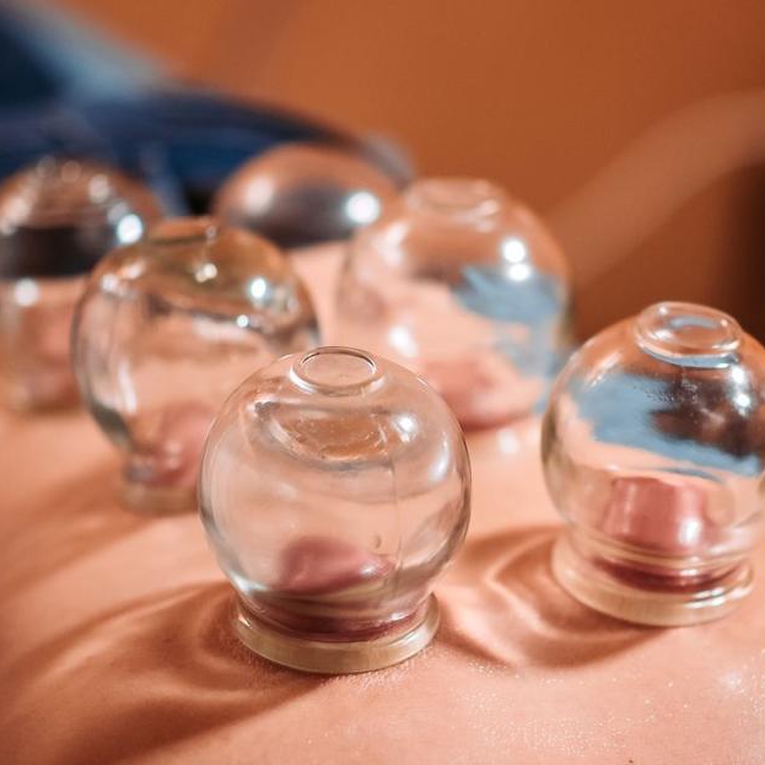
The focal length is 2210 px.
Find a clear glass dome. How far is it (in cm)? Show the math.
Location: (335, 510)
Edge pixels: (333, 348), (335, 671)
Apparent span = √((335 - 333)² + (671 - 348)²) = 323 px
Real span ≈ 7.2 cm
Depth = focal length · real span / apparent span = 2210 · 7.2 / 323 = 49.3 cm
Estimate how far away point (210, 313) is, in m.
0.554
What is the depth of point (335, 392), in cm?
49.2
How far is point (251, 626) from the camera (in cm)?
50.6
